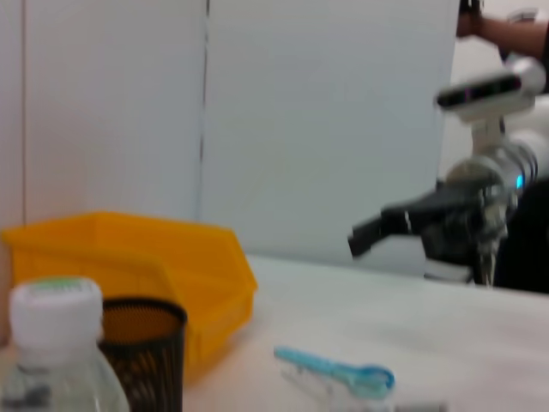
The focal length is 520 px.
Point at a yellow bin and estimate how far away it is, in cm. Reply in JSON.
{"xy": [191, 265], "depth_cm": 58.2}
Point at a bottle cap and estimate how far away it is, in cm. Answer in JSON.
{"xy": [56, 312], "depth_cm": 18.6}
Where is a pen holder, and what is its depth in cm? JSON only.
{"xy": [143, 330], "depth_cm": 39.7}
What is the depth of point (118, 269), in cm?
46.6
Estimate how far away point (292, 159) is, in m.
0.88
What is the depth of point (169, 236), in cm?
58.7
